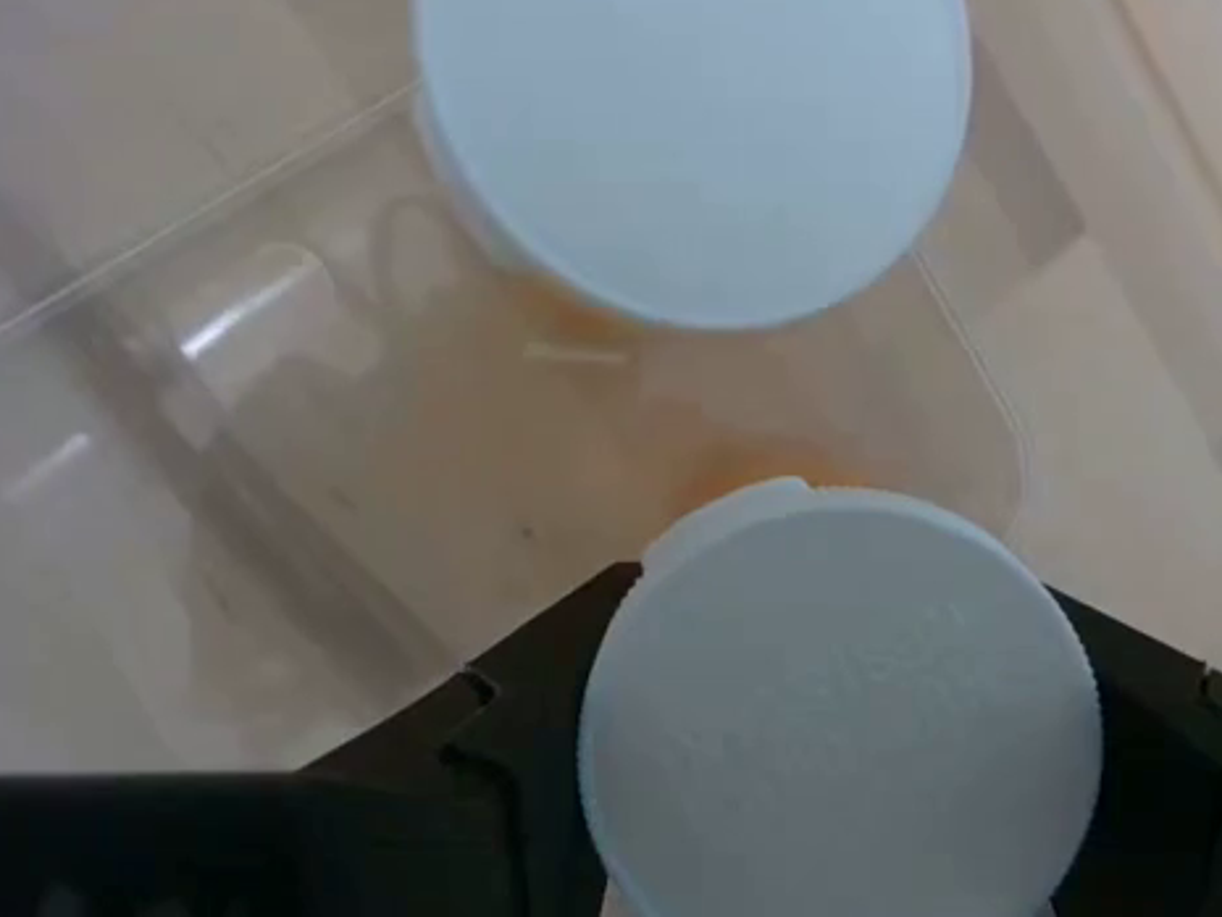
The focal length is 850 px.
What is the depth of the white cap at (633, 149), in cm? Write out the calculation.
Actual size ≈ 4.1 cm
Edges: (432, 149), (957, 149)
Size in pixels = 957 - 432 = 525 px
Distance = focal length × actual size / size in pixels = 850 × 4.1 / 525 = 6.6 cm
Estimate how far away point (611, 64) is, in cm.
6.2
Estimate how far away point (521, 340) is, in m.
0.133
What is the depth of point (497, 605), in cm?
13.5
